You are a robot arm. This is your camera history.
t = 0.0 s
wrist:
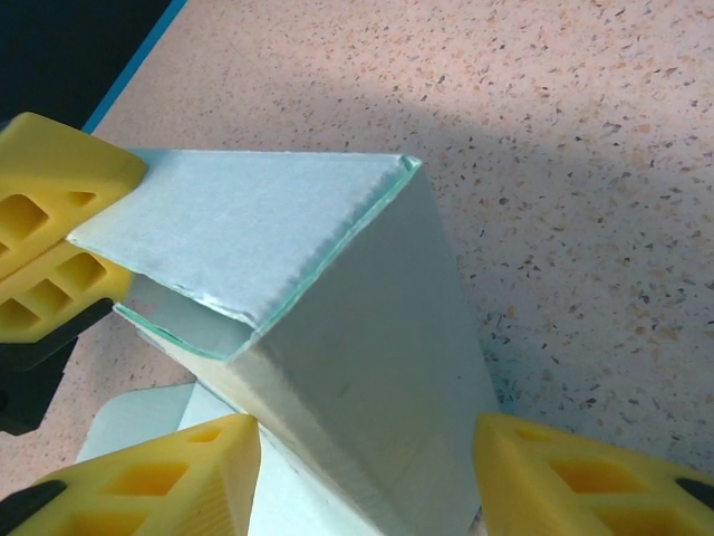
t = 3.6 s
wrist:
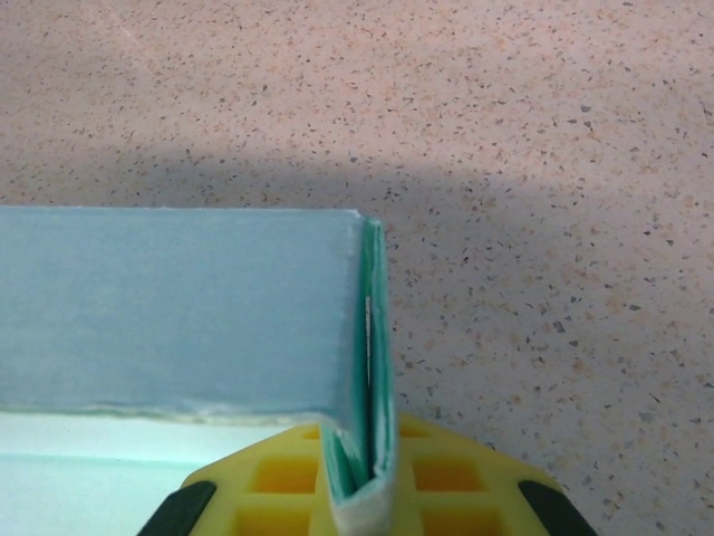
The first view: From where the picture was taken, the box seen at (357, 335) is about 7.2 cm away.
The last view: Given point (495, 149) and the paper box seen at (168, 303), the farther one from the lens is point (495, 149).
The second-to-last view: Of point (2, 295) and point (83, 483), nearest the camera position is point (83, 483).
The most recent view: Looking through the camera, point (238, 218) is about 6.8 cm away.
